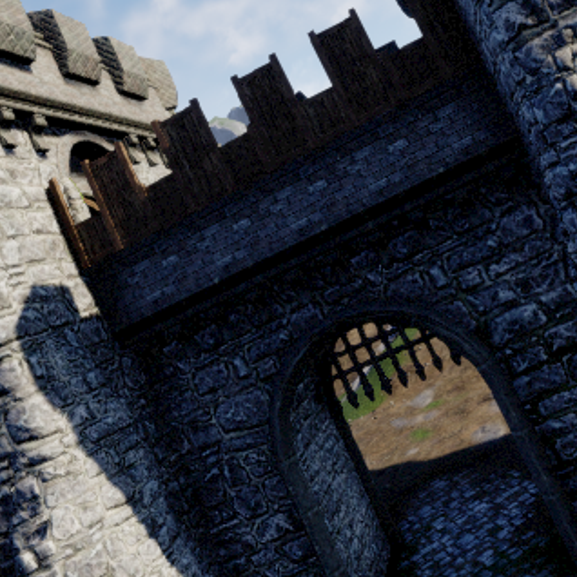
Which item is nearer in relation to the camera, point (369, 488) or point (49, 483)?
point (49, 483)

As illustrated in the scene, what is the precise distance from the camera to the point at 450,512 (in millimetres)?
17427

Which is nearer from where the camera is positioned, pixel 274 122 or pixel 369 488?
pixel 274 122

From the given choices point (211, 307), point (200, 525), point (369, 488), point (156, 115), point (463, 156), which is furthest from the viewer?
point (156, 115)

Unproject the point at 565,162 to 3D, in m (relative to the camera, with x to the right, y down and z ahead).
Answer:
(4.11, -1.88, 8.08)

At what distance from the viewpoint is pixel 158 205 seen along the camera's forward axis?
12936mm

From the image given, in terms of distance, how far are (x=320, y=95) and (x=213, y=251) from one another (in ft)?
13.5

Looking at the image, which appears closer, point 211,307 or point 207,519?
point 211,307

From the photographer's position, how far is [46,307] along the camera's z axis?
12.5 m

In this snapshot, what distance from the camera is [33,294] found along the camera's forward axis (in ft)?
40.3

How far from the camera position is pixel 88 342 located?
1319 centimetres

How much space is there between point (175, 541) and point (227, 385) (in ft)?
10.3

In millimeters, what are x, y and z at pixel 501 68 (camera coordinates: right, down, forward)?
(3507, -3633, 8835)

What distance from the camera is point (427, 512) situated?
59.6 feet

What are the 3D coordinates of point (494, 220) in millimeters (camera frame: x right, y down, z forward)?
(4240, -1432, 11487)

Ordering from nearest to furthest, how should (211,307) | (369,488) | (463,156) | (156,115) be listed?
(463,156) → (211,307) → (369,488) → (156,115)

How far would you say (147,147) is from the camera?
18604mm

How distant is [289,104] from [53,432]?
769cm

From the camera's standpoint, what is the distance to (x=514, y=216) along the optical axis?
11.4 meters

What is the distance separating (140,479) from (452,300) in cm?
716

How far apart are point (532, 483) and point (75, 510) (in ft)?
38.8

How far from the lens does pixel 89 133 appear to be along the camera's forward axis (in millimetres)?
16175

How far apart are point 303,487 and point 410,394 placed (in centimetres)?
1860
